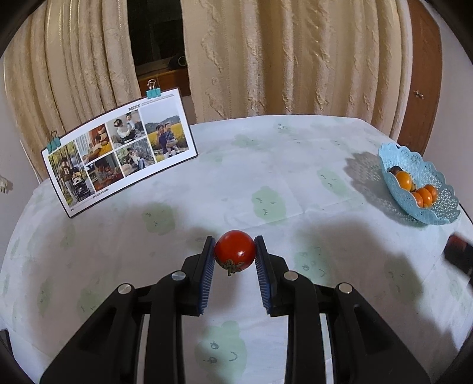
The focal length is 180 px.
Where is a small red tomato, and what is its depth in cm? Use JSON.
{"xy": [235, 250], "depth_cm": 11.0}
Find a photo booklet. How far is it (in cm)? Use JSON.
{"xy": [142, 138], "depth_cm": 28.4}
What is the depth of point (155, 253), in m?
0.196
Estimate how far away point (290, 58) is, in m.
0.461
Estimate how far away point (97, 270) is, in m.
0.172
